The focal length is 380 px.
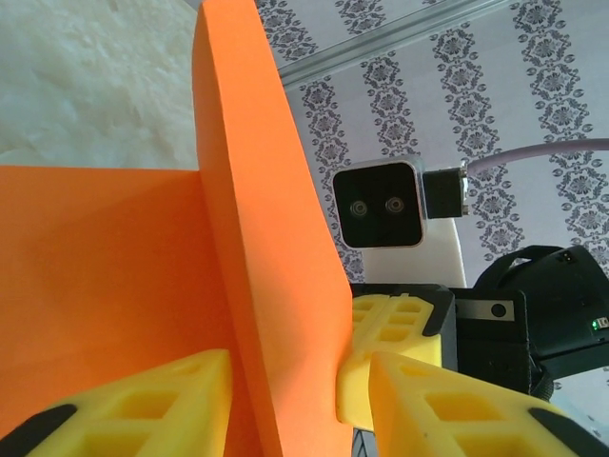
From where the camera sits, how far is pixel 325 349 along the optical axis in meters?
0.101

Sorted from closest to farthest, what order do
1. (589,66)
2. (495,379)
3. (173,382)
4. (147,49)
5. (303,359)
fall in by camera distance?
(173,382), (303,359), (495,379), (147,49), (589,66)

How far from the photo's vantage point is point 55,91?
284 millimetres

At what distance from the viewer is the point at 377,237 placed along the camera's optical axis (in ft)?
0.561

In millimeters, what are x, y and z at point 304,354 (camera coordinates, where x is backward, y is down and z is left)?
(-95, 31, -1)

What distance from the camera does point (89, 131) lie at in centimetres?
30.5

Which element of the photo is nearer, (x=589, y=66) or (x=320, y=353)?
(x=320, y=353)

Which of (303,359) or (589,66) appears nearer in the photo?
(303,359)

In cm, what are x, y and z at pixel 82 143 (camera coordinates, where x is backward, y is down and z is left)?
(-29.6, -7.0, 17.2)

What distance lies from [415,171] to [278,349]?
0.099m

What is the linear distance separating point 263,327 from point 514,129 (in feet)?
2.341

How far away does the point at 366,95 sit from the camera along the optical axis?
2.433 ft

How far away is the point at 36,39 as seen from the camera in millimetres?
279

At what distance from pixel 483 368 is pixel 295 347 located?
10.0 centimetres

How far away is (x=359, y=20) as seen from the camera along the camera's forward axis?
2.178ft

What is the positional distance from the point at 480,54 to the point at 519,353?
26.71 inches

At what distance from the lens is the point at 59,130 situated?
0.916 feet
